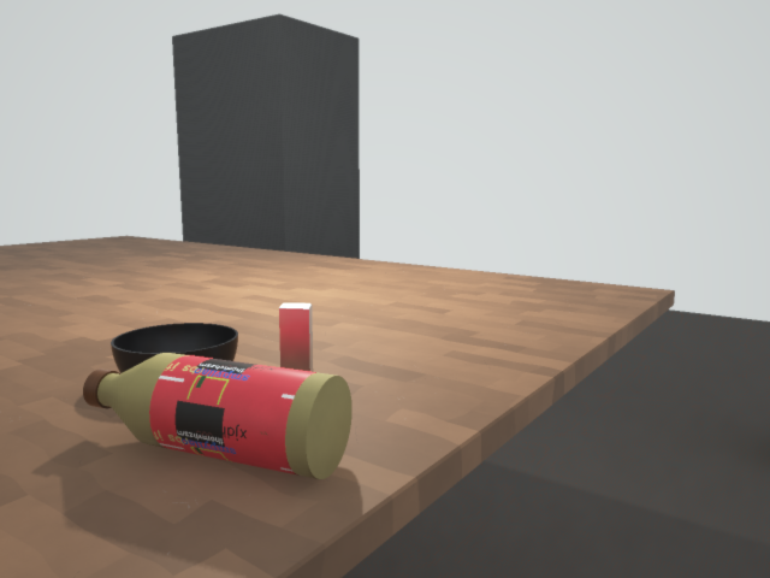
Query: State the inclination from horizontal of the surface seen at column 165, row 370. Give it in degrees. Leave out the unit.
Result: 29
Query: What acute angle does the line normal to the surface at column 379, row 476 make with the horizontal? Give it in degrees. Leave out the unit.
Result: 90
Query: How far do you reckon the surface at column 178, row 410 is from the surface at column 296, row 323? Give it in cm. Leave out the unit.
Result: 16.9
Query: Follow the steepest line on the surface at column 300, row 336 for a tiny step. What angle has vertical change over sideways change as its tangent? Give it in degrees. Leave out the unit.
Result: 90
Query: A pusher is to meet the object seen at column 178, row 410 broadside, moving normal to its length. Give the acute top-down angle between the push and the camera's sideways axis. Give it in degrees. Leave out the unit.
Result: 69
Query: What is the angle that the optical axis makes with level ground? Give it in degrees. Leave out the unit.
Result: 10
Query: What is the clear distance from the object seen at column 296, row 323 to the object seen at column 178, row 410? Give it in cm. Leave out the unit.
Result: 9.3
